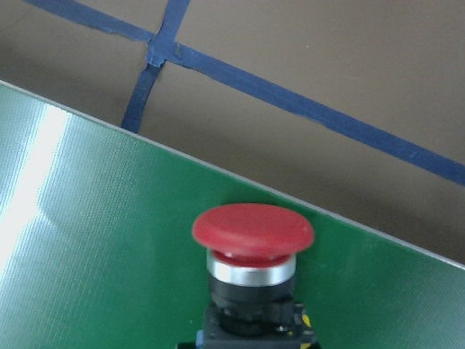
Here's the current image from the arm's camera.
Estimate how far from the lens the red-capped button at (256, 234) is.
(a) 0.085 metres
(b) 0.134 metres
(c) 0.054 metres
b
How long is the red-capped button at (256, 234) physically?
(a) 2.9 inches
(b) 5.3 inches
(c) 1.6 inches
c
